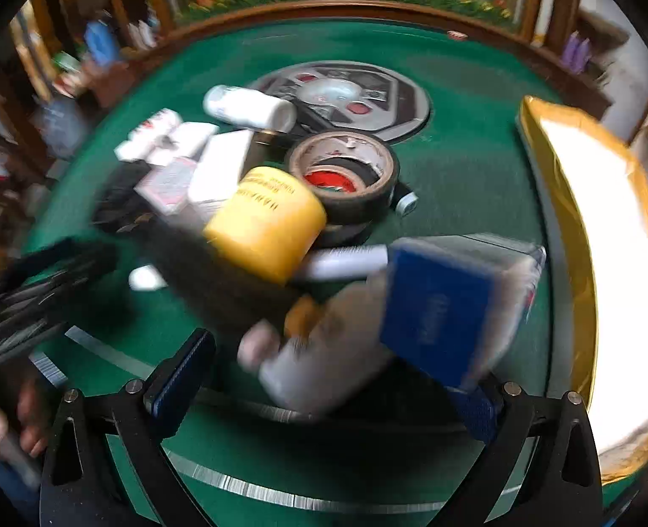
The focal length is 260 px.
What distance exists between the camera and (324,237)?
0.435 feet

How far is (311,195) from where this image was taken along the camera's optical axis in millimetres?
103

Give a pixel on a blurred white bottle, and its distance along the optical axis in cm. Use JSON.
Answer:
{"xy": [320, 366], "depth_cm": 9.4}

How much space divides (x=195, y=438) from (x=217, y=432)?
0.62 inches

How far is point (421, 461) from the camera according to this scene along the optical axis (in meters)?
0.094

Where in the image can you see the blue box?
[444,307]

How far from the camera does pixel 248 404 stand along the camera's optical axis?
11.3 centimetres

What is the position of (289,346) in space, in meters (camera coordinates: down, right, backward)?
(0.032, -0.013, -0.096)

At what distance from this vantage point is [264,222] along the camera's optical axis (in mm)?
96

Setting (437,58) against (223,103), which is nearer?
(223,103)

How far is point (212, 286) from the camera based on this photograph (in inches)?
4.13

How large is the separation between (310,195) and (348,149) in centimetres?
5.9

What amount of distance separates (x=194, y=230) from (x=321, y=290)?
72mm

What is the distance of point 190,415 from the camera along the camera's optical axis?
10.9 cm

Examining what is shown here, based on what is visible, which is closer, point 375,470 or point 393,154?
point 375,470

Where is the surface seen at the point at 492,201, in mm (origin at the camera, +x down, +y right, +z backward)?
(-45, 124, -158)

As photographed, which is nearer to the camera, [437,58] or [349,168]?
[349,168]

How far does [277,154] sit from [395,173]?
0.088 metres

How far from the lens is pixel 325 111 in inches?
8.20
